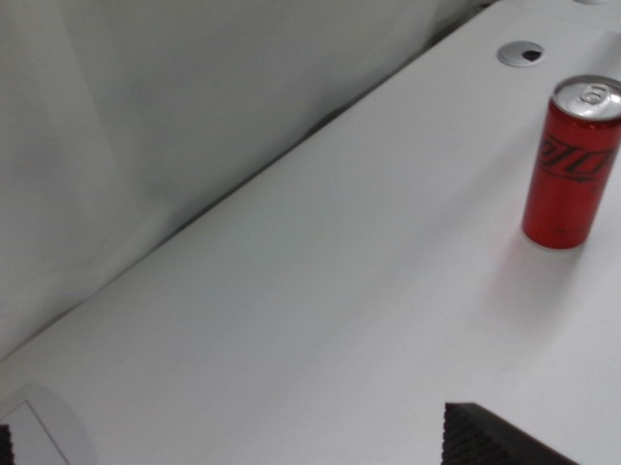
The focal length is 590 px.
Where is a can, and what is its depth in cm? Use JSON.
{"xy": [573, 163], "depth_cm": 42.4}
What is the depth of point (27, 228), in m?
0.462
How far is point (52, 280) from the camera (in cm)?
51.4
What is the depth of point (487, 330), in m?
0.439
